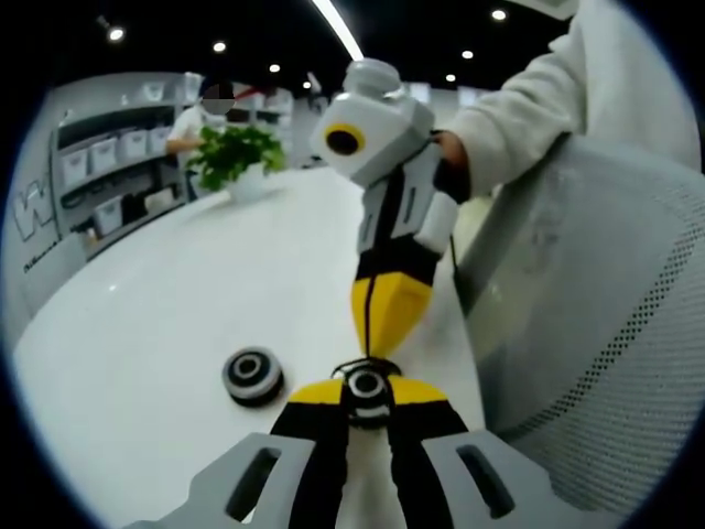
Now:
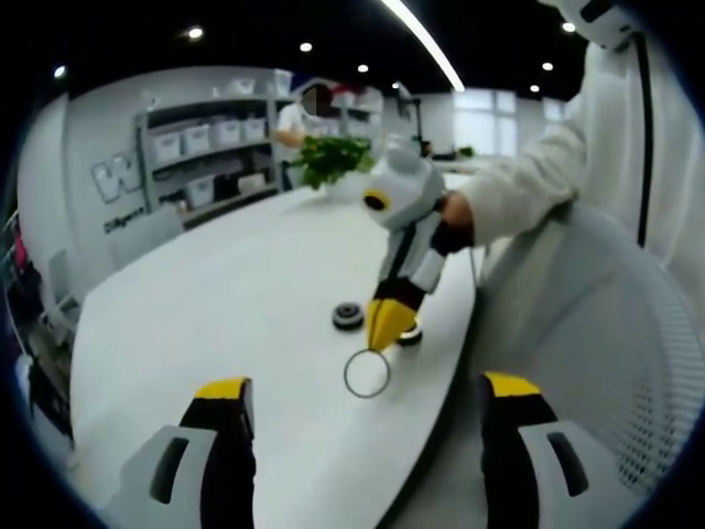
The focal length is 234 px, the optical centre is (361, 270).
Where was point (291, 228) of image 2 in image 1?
[185, 240]
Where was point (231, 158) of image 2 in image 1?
[139, 174]
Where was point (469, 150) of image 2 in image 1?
hidden
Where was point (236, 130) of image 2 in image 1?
[142, 141]
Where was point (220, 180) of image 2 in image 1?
[127, 199]
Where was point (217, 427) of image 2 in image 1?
on the gripper
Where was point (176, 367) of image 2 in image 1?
out of view
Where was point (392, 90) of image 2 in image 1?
[303, 90]
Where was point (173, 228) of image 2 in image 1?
[75, 261]
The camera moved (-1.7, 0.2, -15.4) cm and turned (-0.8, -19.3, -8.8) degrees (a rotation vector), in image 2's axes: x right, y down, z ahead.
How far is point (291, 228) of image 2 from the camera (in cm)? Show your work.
Match in image 1: (185, 240)
Lens distortion: too large to triangulate
Depth ≈ 70.8 cm
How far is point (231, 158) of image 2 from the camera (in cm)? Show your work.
Match in image 1: (139, 174)
Lens distortion: too large to triangulate
Depth ≈ 231.8 cm
